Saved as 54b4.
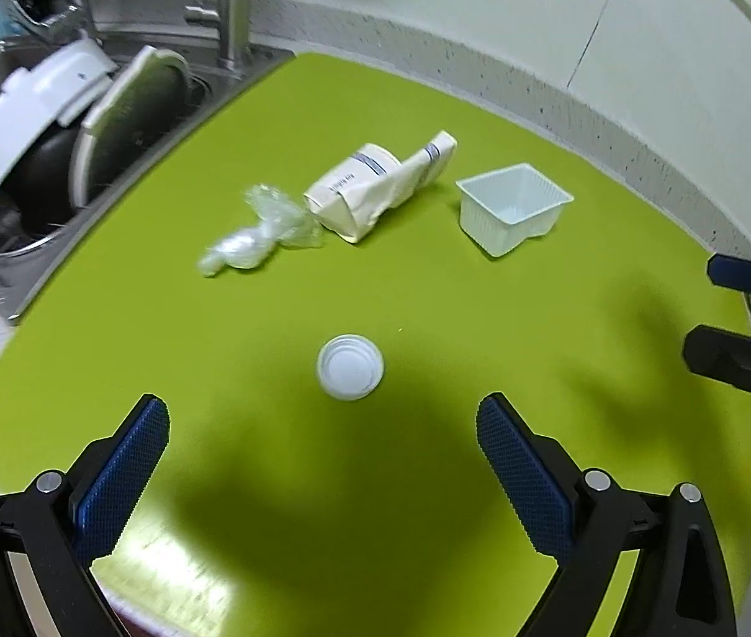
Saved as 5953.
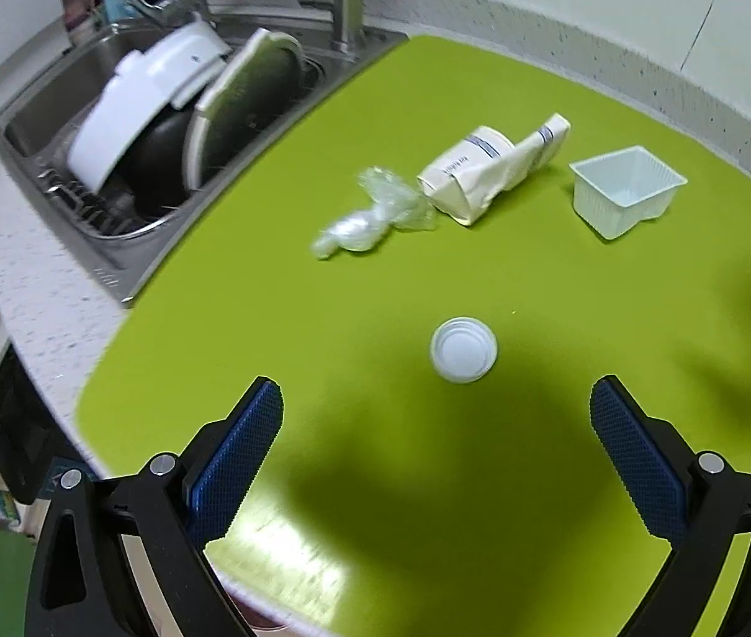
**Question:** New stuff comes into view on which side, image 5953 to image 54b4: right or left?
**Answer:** right

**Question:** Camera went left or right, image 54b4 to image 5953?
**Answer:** left

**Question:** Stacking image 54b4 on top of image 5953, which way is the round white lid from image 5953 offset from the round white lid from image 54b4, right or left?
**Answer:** right

